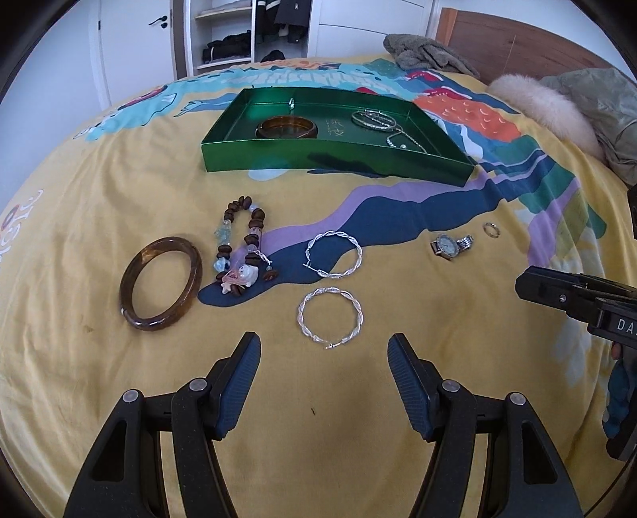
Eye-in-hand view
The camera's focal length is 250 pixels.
At what distance from the camera does the spot at <145, 147> appear in cm? Leave out the unit.
Answer: 25.1
distance from camera to the spot at <318, 217> in cm? Leave out the unit.
Answer: 19.2
Find a green tray. Give the pixel, then the depth in cm. Write NOT_FOUND for anything that's not in the picture.
Answer: <334, 161>, 22.8 cm
